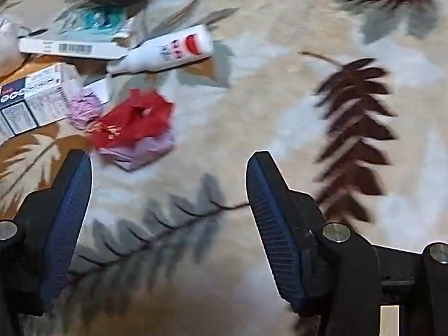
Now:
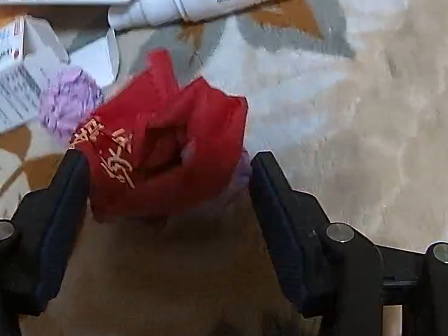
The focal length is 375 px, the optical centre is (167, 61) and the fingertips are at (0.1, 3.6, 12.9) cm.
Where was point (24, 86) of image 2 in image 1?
[59, 99]
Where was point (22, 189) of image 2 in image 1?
[54, 152]
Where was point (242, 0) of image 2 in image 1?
[178, 61]
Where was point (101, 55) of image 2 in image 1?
[102, 87]
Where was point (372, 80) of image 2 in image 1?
[236, 98]
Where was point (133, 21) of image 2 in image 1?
[121, 69]
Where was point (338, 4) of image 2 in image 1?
[229, 63]
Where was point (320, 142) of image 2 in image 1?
[204, 124]
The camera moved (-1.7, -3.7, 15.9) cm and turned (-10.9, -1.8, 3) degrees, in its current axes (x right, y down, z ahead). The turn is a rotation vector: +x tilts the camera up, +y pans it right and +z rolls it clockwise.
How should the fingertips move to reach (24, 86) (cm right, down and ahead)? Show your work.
Same point in image 1: (59, 99)
Lens distortion: small
With the camera's turn undone = (59, 99) rotated by (10.9, 1.8, -3) degrees = (72, 33)
Parallax in y = 33 - 86 = -53 px
Pixels from centre = 33 - 61 = -28 px
Depth = (focal length * move down - pixels from centre * move ahead) / parallax = (375 * (-3.7) - (-28) * 15.9) / (-53) = (-1387.5 - (-445.2)) / (-53) = -942.3 / (-53) = 17.8 cm
Right of the camera ~ -7.2 cm
Down from the camera ~ 1.3 cm
Offset = (right, down, depth) - fingertips = (-7.2, 1.3, 17.8) - (0.1, 3.6, 12.9) = (-7.3, -2.3, 4.9) cm
Is that point where the fingertips would close? no
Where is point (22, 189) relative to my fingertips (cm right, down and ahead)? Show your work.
Same point in image 1: (54, 152)
Lens distortion: large, but it has little effect on this depth
With the camera's turn undone = (54, 152) rotated by (10.9, 1.8, -3) degrees = (73, 84)
Parallax in y = 84 - 189 = -105 px
Pixels from centre = 84 - 61 = 23 px
Depth = (focal length * move down - pixels from centre * move ahead) / parallax = (375 * (-3.7) - 23 * 15.9) / (-105) = (-1387.5 - 365.7) / (-105) = -1753.2 / (-105) = 16.7 cm
Right of the camera ~ -7.2 cm
Down from the camera ~ 6.3 cm
Offset = (right, down, depth) - fingertips = (-7.2, 6.3, 16.7) - (0.1, 3.6, 12.9) = (-7.3, 2.7, 3.8) cm
Is that point where the fingertips would close? no
